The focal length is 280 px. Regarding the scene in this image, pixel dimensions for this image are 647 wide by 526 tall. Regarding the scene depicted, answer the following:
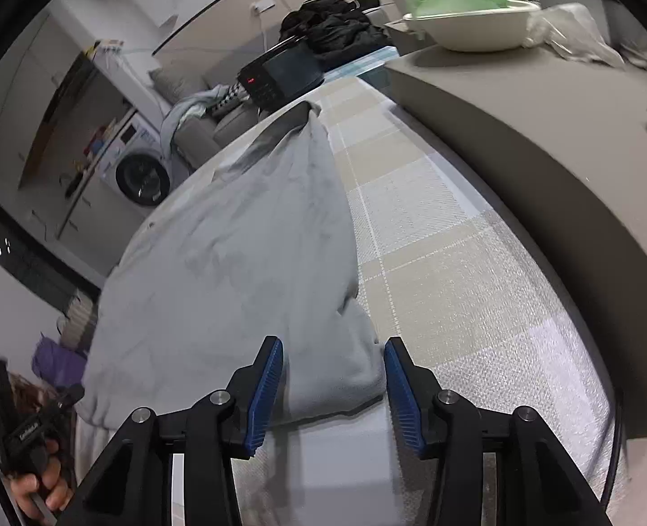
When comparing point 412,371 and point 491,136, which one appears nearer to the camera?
point 412,371

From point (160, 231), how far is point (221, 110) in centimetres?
147.3

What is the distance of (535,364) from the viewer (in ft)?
0.300

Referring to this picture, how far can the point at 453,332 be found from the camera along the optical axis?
12.2 cm

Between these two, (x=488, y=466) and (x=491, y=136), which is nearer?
(x=488, y=466)

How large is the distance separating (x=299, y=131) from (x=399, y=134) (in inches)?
5.03

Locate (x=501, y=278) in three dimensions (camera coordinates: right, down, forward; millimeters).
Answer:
(93, 7, 123)

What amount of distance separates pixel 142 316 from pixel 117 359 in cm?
7.8

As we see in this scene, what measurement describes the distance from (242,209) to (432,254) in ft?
0.683

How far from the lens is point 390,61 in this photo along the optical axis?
0.798ft

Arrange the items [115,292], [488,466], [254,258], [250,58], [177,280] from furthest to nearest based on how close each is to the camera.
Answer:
[250,58], [115,292], [177,280], [254,258], [488,466]

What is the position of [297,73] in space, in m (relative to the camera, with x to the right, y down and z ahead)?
(-0.096, -0.669, 0.801)

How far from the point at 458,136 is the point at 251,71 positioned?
2.920 feet

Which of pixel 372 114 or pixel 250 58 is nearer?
pixel 372 114

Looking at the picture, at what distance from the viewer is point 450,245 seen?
150 mm

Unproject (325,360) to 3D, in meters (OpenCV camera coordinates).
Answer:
(0.001, 0.048, 0.130)

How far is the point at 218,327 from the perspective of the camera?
0.201 meters

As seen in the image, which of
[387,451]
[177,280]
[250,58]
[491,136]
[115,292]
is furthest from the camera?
[250,58]

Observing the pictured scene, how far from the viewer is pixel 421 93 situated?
0.203 meters

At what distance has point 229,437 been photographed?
6.3 centimetres

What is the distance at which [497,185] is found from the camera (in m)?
0.153

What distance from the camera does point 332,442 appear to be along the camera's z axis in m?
0.118

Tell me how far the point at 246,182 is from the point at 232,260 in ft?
0.413
